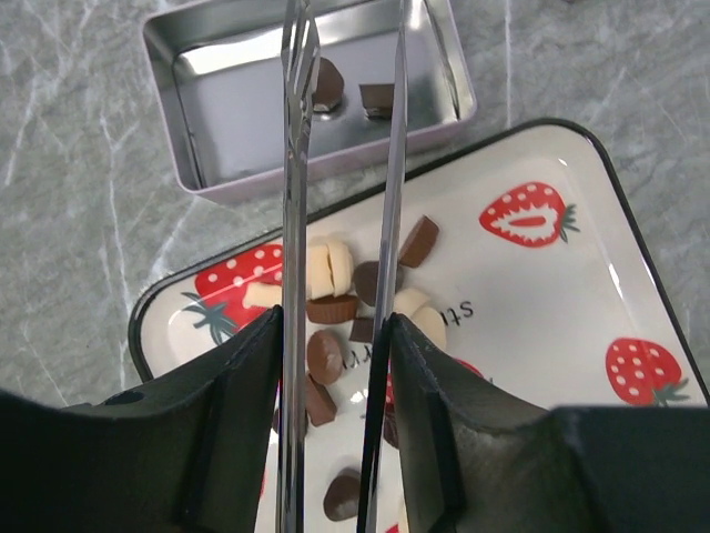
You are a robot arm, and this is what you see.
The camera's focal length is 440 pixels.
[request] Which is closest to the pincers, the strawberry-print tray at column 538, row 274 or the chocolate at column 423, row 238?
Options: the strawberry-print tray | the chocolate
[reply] the chocolate
